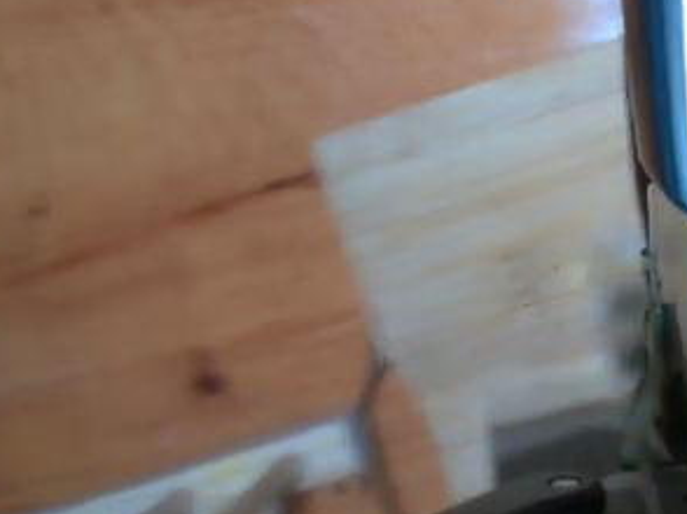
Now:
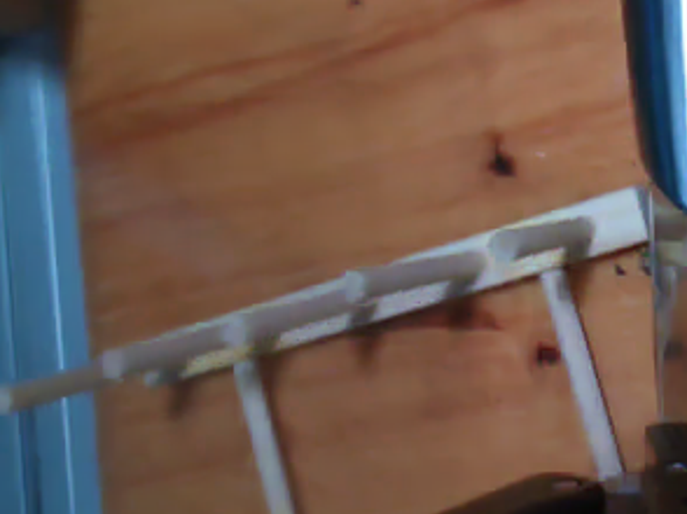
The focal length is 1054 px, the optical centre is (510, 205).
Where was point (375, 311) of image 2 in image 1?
out of view
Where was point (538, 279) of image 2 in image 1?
[259, 508]
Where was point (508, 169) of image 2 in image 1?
[219, 388]
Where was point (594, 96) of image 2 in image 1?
[304, 314]
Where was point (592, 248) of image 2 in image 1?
[305, 483]
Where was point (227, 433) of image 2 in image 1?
out of view
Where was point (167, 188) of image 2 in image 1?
out of view
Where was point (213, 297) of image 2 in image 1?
out of view
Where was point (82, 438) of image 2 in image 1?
out of view
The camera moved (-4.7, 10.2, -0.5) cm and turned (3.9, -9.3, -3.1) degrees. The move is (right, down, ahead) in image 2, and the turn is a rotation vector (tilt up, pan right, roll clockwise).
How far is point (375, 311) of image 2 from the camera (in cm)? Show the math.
Same point in image 1: out of view, so can't triangulate
Depth by eye: about 40.2 cm
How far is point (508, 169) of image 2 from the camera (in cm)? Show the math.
Same point in image 1: (219, 388)
Lens distortion: small
Corrected for the turn = (219, 388) rotated by (-3.9, 9.3, 3.1) degrees = (383, 445)
Parallax in y = 445 - 169 = 276 px
Pixels from centre = 445 - 205 = 240 px
Depth = (focal length * move down - pixels from centre * move ahead) / parallax = (1054 * 10.2 - 240 * (-0.5)) / 276 = (10750.8 - (-120)) / 276 = 10870.8 / 276 = 39.4 cm
